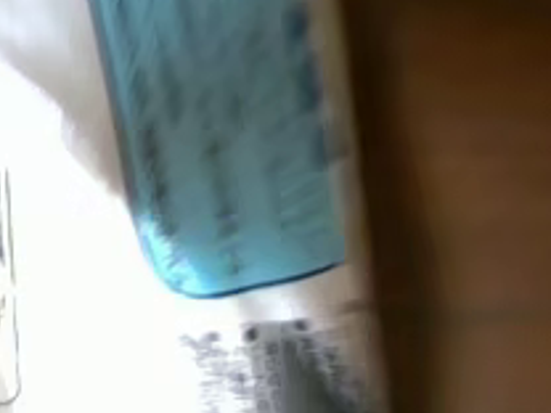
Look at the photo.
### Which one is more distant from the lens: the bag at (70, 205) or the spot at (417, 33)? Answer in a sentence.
My answer is the spot at (417, 33).

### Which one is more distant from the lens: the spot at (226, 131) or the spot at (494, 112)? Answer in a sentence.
My answer is the spot at (494, 112).

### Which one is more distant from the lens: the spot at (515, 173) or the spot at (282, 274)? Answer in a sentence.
My answer is the spot at (515, 173).

